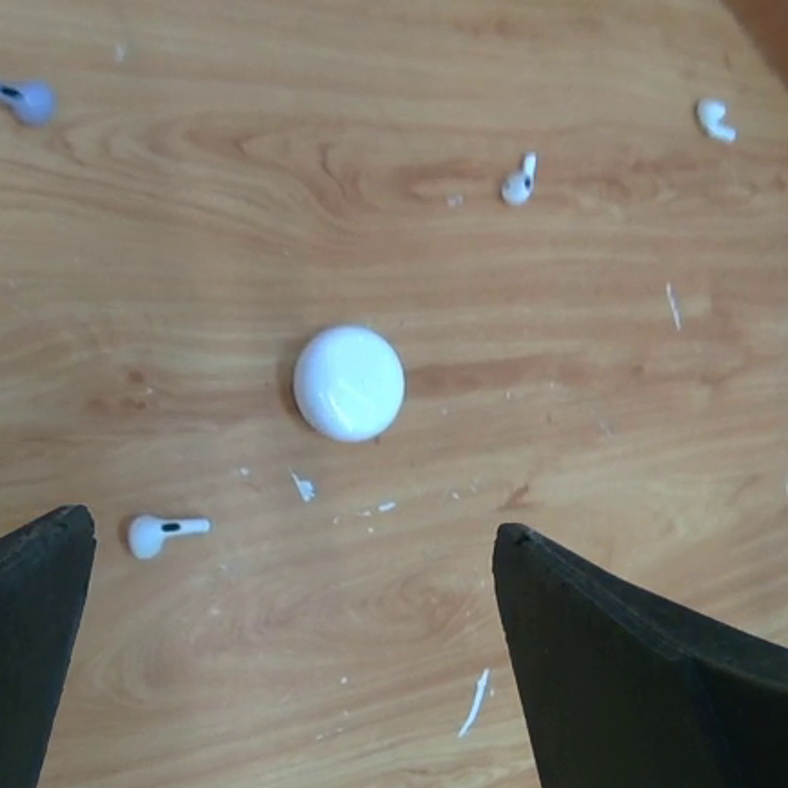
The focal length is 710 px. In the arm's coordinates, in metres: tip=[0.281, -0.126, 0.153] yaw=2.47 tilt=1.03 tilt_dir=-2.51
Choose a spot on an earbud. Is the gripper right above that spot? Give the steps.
Earbud: pixel (31, 100)
Spot straight below the gripper: (153, 519)
Gap right in the picture ≈ -0.053 m
Gap up in the picture ≈ 0.152 m
Picture right, in the arm's axes = (cos(yaw), sin(yaw)) = (cos(2.47), sin(2.47)) = (-0.783, 0.622)
Picture up, in the arm's axes = (-sin(yaw), cos(yaw)) = (-0.622, -0.783)
Move = gap right · picture right + gap up · picture up = -0.053 · (-0.783, 0.622) + 0.152 · (-0.622, -0.783) = (-0.053, -0.152) m
Target = tip + move = (0.281, -0.126) + (-0.053, -0.152) = (0.228, -0.278) m
Length of the move = √((-0.053)² + (-0.152)²) = 0.161 m
Lined up (within 0.02 m)? 0.161 ≥ 0.02, so no
